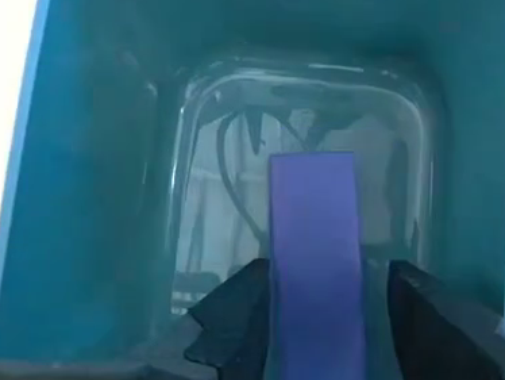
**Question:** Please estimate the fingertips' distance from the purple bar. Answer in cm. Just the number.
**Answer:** 2.3

